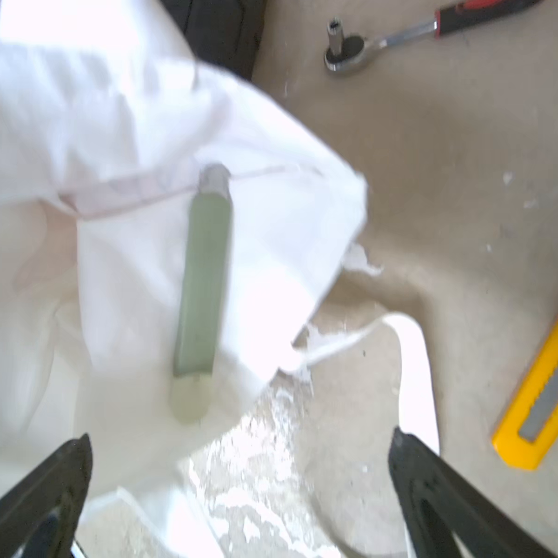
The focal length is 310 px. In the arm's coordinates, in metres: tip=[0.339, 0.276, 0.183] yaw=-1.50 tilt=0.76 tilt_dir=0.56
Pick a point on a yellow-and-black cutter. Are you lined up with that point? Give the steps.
Yellow-and-black cutter: at (554, 388)
Spot straight below the gripper: (327, 388)
Error right in the picture ≈ 0.135 m
Error up in the picture ≈ 0.009 m
Picture right, in the arm's axes = (cos(yaw), sin(yaw)) = (cos(-1.50), sin(-1.50)) = (0.071, -0.997)
Picture up, in the arm's axes = (-sin(yaw), cos(yaw)) = (0.997, 0.071)
Move = error right * picture right + error up * picture up = 0.135 * (0.071, -0.997) + 0.009 * (0.997, 0.071) = (0.019, -0.134) m
Goal = tip + move = (0.339, 0.276) + (0.019, -0.134) = (0.358, 0.142) m
Distance to move = sqrt(0.019^2 + (-0.134)^2) = 0.135 m
Lined up (within 0.02 m)? 0.135 >= 0.02, so no
